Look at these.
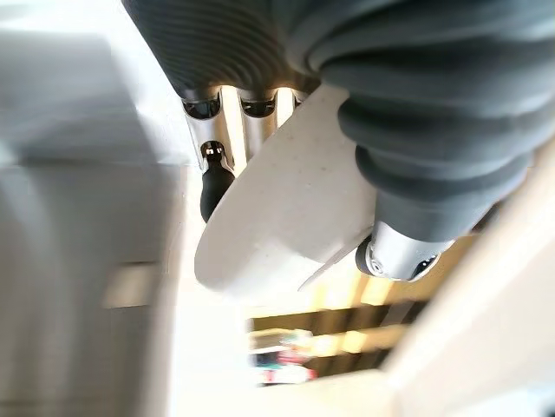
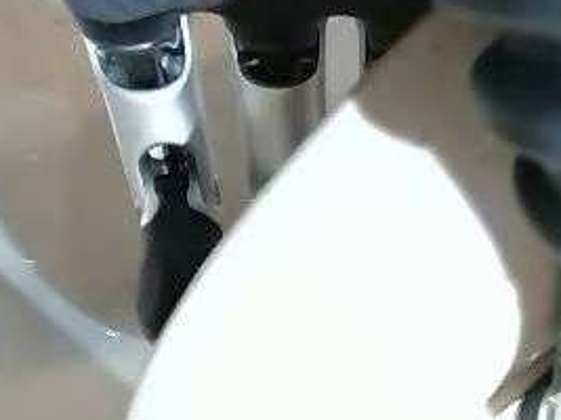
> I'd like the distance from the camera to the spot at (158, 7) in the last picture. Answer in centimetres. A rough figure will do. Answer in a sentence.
From the look of it, the spot at (158, 7) in the last picture is 9 centimetres from the camera.
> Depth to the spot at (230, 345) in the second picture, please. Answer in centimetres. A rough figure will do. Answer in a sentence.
The distance between the lens and the spot at (230, 345) in the second picture is 9 centimetres.
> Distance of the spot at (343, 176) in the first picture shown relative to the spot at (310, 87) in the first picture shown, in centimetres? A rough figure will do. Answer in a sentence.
The straight-line distance between the spot at (310, 87) in the first picture shown and the spot at (343, 176) in the first picture shown is 4 centimetres.
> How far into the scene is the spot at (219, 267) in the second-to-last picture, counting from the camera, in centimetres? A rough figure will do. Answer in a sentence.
The range from the camera to the spot at (219, 267) in the second-to-last picture is 11 centimetres.
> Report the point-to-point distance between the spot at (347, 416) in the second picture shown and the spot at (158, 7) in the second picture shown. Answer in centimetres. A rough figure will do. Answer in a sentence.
The vector from the spot at (347, 416) in the second picture shown to the spot at (158, 7) in the second picture shown has a length of 6 centimetres.
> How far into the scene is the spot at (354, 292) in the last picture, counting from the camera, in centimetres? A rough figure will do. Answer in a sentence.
The spot at (354, 292) in the last picture has a depth from the camera of 9 centimetres.
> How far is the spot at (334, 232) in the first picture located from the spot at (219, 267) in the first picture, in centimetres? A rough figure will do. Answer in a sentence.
The 3D distance between the spot at (334, 232) in the first picture and the spot at (219, 267) in the first picture comes to 5 centimetres.
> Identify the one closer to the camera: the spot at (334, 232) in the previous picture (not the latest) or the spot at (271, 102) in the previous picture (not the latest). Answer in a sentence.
In the depth comparison of the spot at (334, 232) in the previous picture (not the latest) and the spot at (271, 102) in the previous picture (not the latest), the closer one is the spot at (334, 232) in the previous picture (not the latest).
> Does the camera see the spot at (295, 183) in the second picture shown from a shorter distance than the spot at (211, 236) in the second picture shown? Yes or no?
Yes.
